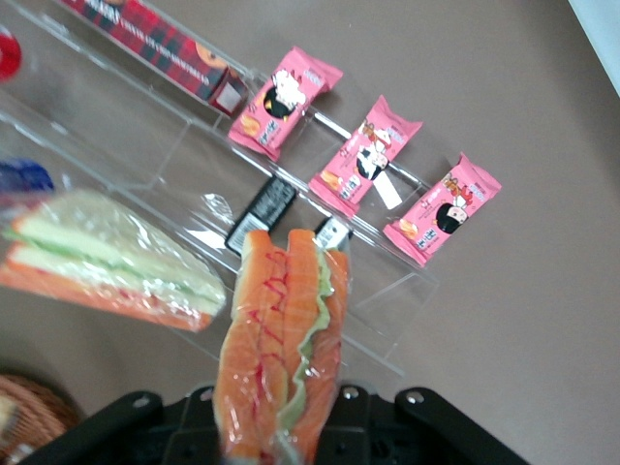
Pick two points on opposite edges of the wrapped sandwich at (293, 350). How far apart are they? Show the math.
True size: about 3.9 cm
Edges: (225, 339), (340, 358)
Apparent size = sqrt((340 - 225)^2 + (358 - 339)^2) = 117 px
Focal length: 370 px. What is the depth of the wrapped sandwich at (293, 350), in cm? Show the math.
Depth = focal length * true size / apparent size = 370 * 3.9 / 117 = 12.3 cm
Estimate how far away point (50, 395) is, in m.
0.46
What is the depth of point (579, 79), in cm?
42.9
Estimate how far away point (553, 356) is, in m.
0.46
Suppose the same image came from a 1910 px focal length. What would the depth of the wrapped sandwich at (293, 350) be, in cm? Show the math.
Depth = focal length * true size / apparent size = 1910 * 3.9 / 117 = 63.7 cm
